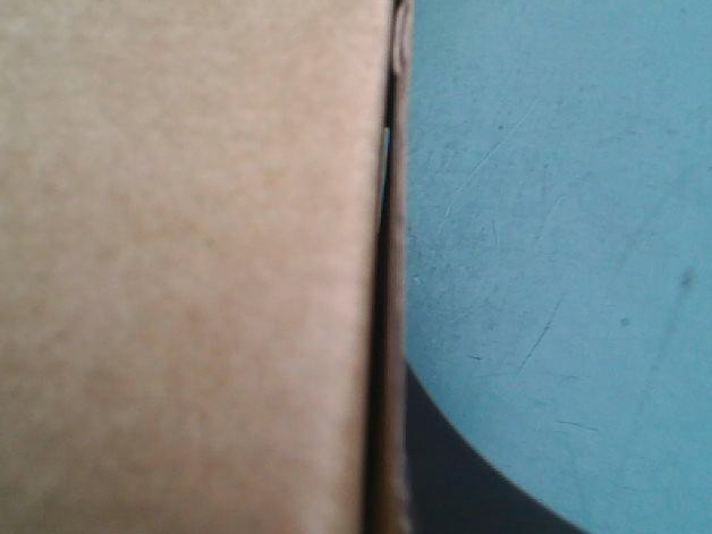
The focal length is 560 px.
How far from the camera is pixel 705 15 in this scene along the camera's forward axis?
0.294 meters

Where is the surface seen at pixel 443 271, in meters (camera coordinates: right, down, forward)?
(0.045, 0.002, 0.286)

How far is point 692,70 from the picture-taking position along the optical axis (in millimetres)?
291

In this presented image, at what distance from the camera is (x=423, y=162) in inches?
11.60

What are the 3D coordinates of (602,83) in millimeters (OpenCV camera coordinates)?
(129, -97, 293)

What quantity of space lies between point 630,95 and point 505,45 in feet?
0.230

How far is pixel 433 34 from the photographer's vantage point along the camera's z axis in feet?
0.996

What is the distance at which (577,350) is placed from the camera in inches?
10.91

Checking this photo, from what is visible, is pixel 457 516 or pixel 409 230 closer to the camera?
pixel 457 516

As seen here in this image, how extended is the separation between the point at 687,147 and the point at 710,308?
0.081m

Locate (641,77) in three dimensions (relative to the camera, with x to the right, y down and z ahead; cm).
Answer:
(14.9, -9.9, 29.2)

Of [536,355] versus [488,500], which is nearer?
[488,500]

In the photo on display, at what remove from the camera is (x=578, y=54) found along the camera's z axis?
29.6 centimetres

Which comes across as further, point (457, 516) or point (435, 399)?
point (435, 399)

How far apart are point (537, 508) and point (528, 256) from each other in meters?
0.229

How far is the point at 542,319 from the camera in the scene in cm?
28.0

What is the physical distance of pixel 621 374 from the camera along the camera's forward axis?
274 millimetres

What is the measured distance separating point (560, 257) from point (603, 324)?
3.8 centimetres

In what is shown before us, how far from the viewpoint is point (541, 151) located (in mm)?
291

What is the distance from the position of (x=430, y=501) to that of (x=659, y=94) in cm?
29.1

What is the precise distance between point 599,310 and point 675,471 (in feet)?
0.261
